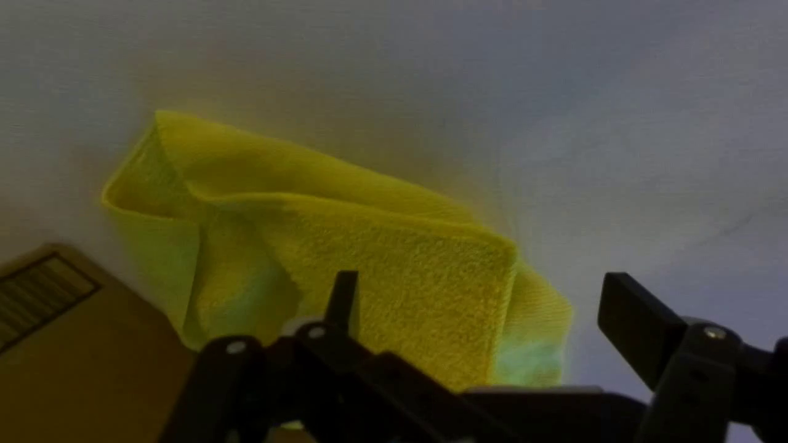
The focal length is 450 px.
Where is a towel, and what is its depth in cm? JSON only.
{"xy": [425, 290], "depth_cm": 21.1}
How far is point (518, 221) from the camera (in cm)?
24.2
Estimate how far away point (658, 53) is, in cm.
20.1
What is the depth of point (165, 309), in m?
0.28
